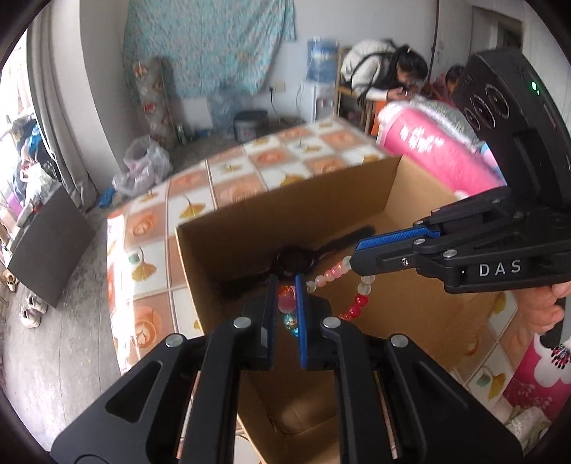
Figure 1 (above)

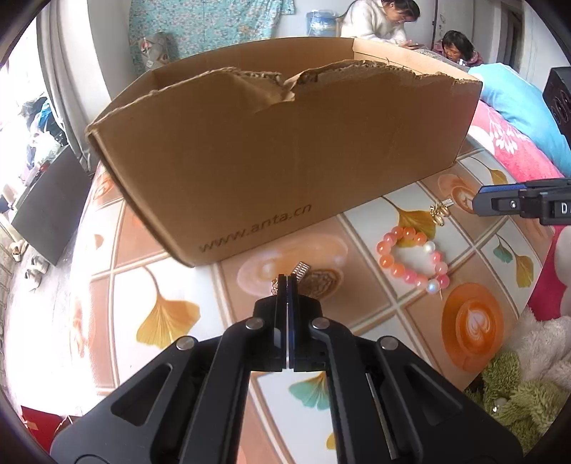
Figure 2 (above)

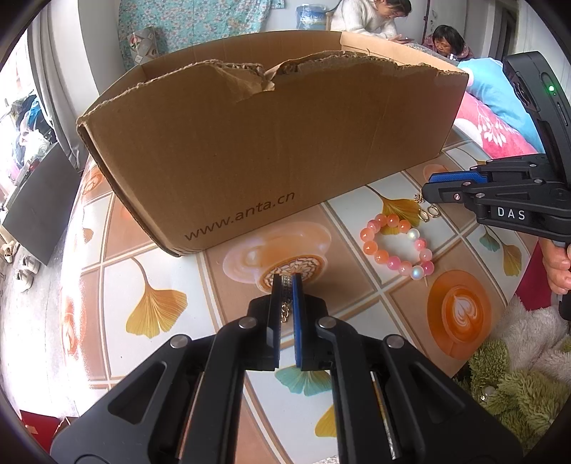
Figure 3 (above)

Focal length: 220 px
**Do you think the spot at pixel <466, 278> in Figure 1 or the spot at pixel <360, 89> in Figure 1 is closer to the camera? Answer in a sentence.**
From the camera's viewpoint, the closer of the spot at pixel <466, 278> in Figure 1 and the spot at pixel <360, 89> in Figure 1 is the spot at pixel <466, 278> in Figure 1.

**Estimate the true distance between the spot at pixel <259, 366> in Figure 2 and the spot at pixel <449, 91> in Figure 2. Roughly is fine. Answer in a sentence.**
The straight-line distance between the spot at pixel <259, 366> in Figure 2 and the spot at pixel <449, 91> in Figure 2 is 20 centimetres.

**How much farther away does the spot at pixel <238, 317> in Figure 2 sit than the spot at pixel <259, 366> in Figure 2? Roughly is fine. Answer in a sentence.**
The depth offset of the spot at pixel <238, 317> in Figure 2 relative to the spot at pixel <259, 366> in Figure 2 is 5 centimetres.

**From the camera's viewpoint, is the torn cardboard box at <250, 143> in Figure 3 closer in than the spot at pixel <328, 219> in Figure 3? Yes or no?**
Yes

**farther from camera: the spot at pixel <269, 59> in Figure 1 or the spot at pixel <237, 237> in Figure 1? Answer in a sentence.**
Checking the spot at pixel <269, 59> in Figure 1 against the spot at pixel <237, 237> in Figure 1, the farther from the camera turns out to be the spot at pixel <269, 59> in Figure 1.

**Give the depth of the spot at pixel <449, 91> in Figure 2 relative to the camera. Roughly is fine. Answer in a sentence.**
The spot at pixel <449, 91> in Figure 2 lies at roughly 10 centimetres from the camera.

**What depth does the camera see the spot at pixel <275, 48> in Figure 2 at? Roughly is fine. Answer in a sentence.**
Along the camera's viewing axis, the spot at pixel <275, 48> in Figure 2 is 22 centimetres out.

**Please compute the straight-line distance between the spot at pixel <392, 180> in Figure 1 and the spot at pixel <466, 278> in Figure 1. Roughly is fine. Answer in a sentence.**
The distance of the spot at pixel <392, 180> in Figure 1 from the spot at pixel <466, 278> in Figure 1 is about 26 centimetres.

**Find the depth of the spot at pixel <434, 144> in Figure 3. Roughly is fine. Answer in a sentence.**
From the lens, the spot at pixel <434, 144> in Figure 3 is about 18 centimetres away.

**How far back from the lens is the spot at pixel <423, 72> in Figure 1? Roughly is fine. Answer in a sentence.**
The depth of the spot at pixel <423, 72> in Figure 1 is 85 centimetres.

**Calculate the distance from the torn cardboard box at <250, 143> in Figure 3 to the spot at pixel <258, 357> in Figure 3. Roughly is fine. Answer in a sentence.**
The distance of the torn cardboard box at <250, 143> in Figure 3 from the spot at pixel <258, 357> in Figure 3 is about 9 centimetres.

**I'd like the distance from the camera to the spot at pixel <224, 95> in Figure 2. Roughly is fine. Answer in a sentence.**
The spot at pixel <224, 95> in Figure 2 appears at a camera distance of 7 centimetres.

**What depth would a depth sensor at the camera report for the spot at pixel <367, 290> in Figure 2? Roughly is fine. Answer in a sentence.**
The spot at pixel <367, 290> in Figure 2 appears at a camera distance of 13 centimetres.

